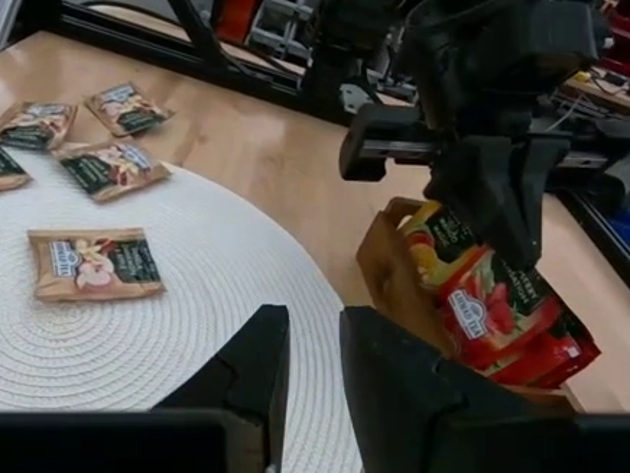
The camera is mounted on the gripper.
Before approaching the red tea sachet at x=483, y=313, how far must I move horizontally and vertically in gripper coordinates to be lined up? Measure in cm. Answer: The gripper should go 12.0 centimeters to the right and 8.8 centimeters down.
